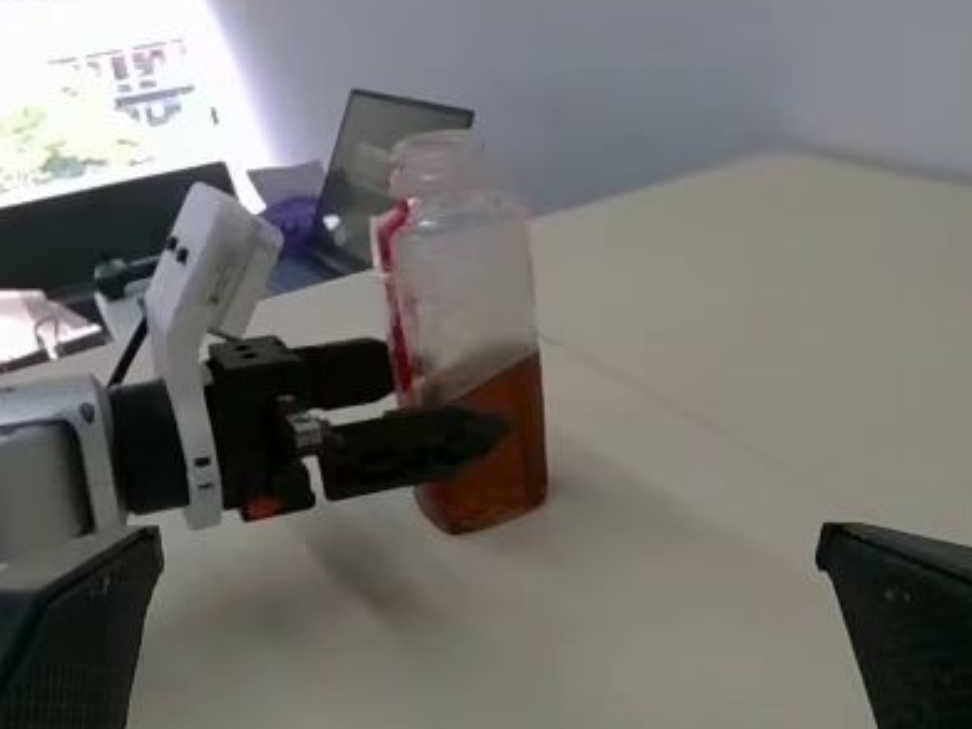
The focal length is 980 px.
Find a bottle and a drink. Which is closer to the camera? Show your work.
Bottle: pixel (451, 247), depth ~ 34.4 cm
Drink: pixel (500, 488), depth ~ 39.2 cm
Depths: 34.4 < 39.2
Answer: bottle
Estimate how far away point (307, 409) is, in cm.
35.4
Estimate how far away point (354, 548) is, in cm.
40.5
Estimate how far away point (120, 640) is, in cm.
8.9
